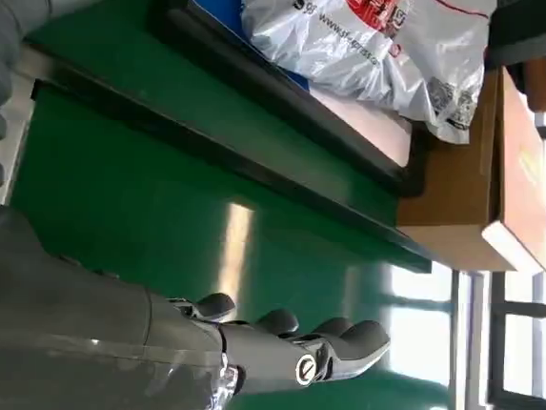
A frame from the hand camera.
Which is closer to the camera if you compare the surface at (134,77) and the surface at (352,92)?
In the depth comparison of the surface at (134,77) and the surface at (352,92), the closer one is the surface at (134,77).
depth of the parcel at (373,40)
The photo places the parcel at (373,40) at a depth of 12.0 inches.
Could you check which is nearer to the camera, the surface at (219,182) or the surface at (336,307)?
Of the surface at (219,182) and the surface at (336,307), the shallower in depth is the surface at (219,182).
